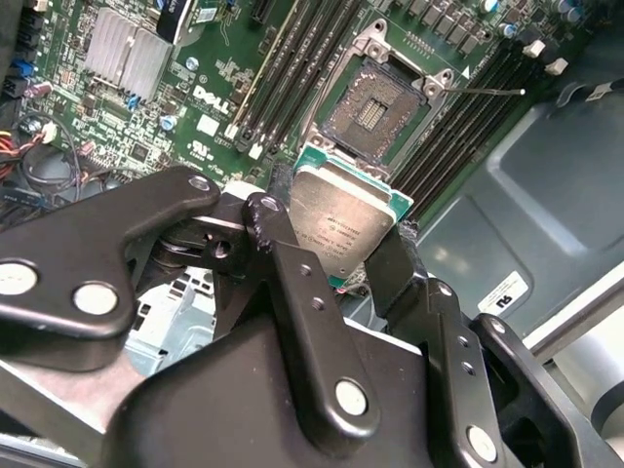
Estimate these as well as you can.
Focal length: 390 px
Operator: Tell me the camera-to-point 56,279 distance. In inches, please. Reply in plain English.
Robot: About 2.4 inches from the camera.
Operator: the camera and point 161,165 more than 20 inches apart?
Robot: No.
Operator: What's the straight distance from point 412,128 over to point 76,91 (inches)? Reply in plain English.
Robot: Best guess: 9.3 inches.
